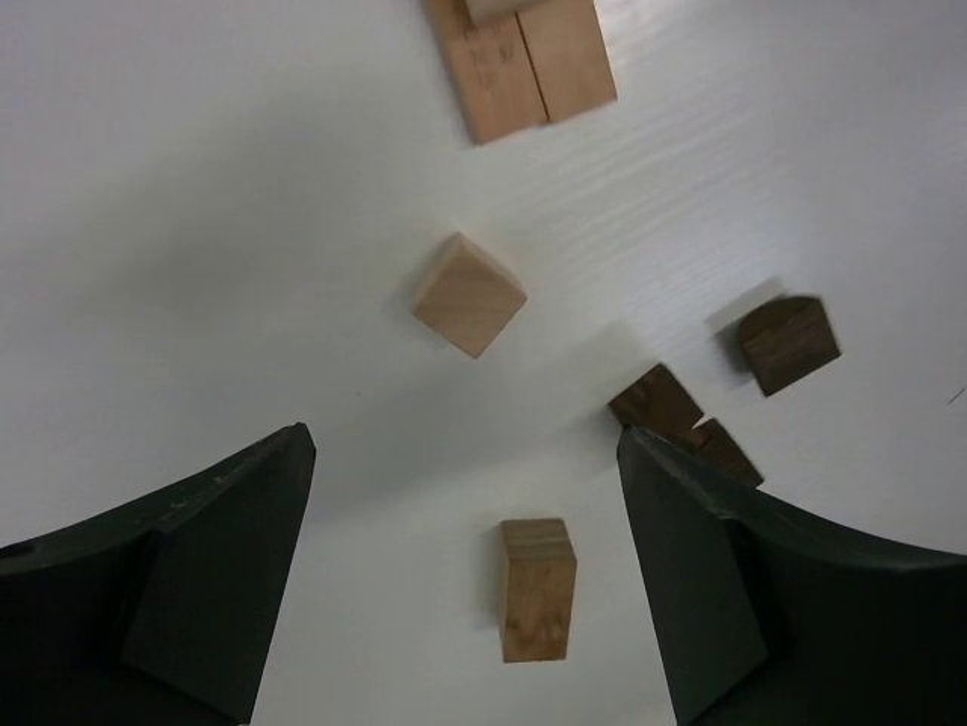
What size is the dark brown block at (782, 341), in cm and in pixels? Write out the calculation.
True span ~ 3.5 cm
Opposite edges: (746, 360), (827, 320)
Span in pixels = sqrt((827 - 746)**2 + (360 - 320)**2) = 90 px
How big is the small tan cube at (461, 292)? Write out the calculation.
True span ~ 3.2 cm
Opposite edges: (431, 270), (506, 324)
Span in pixels = sqrt((506 - 431)**2 + (324 - 270)**2) = 92 px
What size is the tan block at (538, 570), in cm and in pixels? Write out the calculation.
True span ~ 6.5 cm
Opposite edges: (538, 521), (538, 660)
Span in pixels = 660 - 521 = 139 px
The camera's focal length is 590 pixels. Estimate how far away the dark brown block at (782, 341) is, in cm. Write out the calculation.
Depth = focal length * true span / span in pixels = 590 * 3.5 / 90 = 22.9 cm
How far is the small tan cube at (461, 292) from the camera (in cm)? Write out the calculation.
Depth = focal length * true span / span in pixels = 590 * 3.2 / 92 = 20.5 cm
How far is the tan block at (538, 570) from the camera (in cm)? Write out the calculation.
Depth = focal length * true span / span in pixels = 590 * 6.5 / 139 = 27.6 cm
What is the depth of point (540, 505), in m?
0.28
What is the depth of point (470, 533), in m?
0.28
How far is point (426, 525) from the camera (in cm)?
27.4
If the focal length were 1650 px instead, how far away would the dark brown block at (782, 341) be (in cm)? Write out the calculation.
Depth = focal length * true span / span in pixels = 1650 * 3.5 / 90 = 64.2 cm
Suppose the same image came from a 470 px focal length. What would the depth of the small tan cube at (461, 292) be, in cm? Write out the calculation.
Depth = focal length * true span / span in pixels = 470 * 3.2 / 92 = 16.3 cm
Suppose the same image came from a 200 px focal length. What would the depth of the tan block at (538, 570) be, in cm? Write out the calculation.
Depth = focal length * true span / span in pixels = 200 * 6.5 / 139 = 9.4 cm
